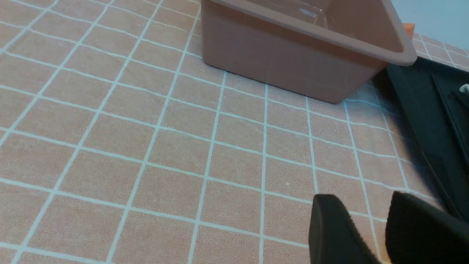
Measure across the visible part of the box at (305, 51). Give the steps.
Physical size ≈ 20.7 cm
Edges: (203, 51), (415, 51)
Apparent size = 415 − 203 = 212 px
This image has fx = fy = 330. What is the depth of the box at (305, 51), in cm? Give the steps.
Depth = focal length × physical size ÷ apparent size = 330 × 20.7 ÷ 212 = 32.2 cm
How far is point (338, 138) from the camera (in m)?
0.340
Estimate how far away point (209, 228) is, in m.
0.230
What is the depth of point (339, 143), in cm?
33.5
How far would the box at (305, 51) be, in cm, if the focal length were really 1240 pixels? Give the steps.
Depth = focal length × physical size ÷ apparent size = 1240 × 20.7 ÷ 212 = 121.1 cm
